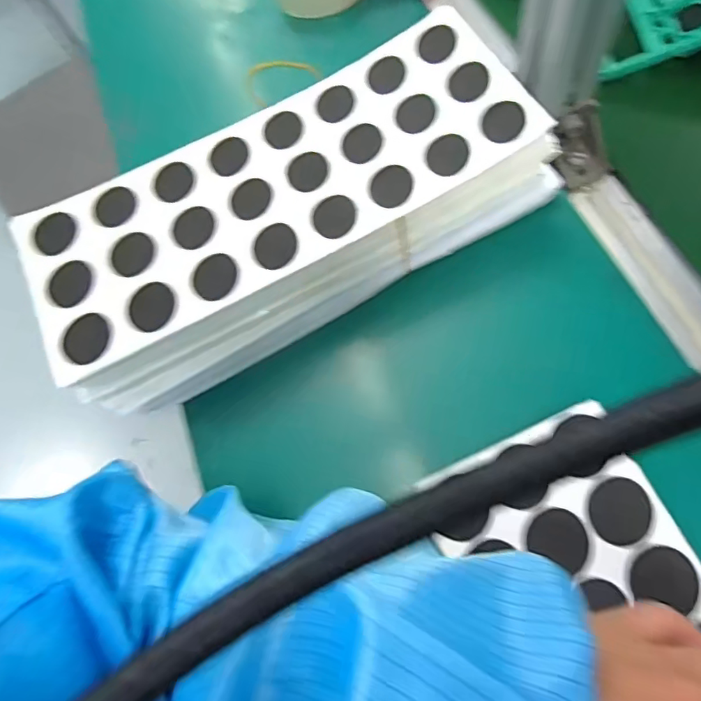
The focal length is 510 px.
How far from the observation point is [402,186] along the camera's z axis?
29.1cm

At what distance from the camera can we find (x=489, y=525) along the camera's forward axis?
0.287 m

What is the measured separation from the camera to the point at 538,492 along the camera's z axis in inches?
11.36

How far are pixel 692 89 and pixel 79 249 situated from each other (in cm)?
47.7

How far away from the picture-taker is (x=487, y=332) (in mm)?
348

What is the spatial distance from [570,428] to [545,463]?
0.025 meters

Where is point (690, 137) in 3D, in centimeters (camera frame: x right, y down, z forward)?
(28.7, -18.0, 40.6)

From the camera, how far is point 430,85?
30.3 cm

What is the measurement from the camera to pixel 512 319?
34.4cm

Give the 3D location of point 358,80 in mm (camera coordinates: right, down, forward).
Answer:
(5, -175, 317)

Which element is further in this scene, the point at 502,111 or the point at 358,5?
the point at 358,5

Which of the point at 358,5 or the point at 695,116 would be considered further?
the point at 358,5

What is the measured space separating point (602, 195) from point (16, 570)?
0.385 metres

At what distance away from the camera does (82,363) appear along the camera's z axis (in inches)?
11.08

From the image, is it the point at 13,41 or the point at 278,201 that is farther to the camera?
the point at 13,41

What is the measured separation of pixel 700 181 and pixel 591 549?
0.320m

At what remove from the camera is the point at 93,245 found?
0.303 m

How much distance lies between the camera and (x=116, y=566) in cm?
22.4

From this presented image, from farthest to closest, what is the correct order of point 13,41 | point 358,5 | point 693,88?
point 13,41 → point 358,5 → point 693,88

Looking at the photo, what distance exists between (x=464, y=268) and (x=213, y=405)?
193 mm

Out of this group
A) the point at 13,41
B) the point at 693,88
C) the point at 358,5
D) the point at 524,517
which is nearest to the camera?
the point at 524,517

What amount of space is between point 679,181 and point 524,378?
0.236 meters

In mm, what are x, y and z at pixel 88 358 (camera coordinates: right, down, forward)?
(-139, 3, 282)
